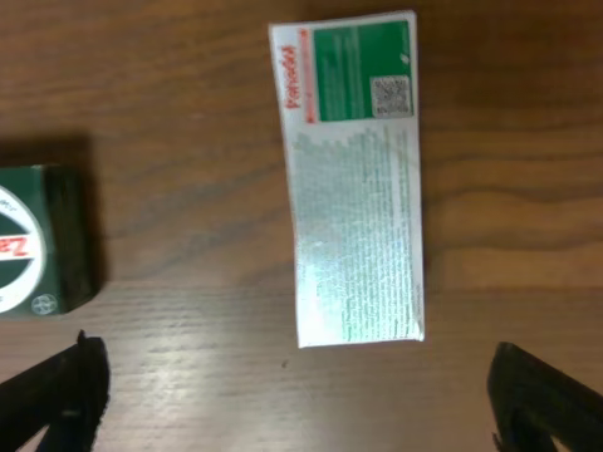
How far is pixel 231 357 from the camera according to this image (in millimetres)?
190

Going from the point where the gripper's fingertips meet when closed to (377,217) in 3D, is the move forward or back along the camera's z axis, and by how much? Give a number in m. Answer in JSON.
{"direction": "forward", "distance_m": 0.052}

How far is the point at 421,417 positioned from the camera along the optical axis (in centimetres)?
18.9

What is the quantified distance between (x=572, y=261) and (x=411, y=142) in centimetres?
9.5

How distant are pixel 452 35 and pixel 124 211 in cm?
15.8

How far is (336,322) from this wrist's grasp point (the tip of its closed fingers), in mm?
62

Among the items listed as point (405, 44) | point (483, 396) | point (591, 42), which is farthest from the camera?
point (483, 396)

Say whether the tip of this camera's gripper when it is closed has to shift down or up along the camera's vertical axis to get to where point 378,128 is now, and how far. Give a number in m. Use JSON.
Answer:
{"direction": "up", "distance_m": 0.068}

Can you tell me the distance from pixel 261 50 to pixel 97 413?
142mm

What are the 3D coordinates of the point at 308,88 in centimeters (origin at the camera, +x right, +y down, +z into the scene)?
(0.2, -4.8, 14.2)

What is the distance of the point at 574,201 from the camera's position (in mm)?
171

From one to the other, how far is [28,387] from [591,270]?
201mm

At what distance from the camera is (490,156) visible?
0.170 m

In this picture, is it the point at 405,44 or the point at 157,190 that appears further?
the point at 157,190

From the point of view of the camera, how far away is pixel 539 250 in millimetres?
175

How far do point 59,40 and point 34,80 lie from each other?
0.069 feet

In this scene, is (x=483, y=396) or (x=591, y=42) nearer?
(x=591, y=42)

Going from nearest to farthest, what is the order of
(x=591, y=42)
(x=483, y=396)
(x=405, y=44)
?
1. (x=405, y=44)
2. (x=591, y=42)
3. (x=483, y=396)

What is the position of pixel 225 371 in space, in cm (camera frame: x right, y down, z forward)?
(-3.6, 6.8, 19.1)

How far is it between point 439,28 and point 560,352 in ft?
0.490

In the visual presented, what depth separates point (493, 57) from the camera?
16.4 centimetres

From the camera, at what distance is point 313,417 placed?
0.631 feet

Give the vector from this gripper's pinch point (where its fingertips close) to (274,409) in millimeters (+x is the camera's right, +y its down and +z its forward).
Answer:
(-12, 53, 98)

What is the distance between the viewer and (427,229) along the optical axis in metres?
0.176

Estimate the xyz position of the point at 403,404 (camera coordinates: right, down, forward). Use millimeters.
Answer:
(47, 83, 189)

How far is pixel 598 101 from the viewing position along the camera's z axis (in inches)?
6.47
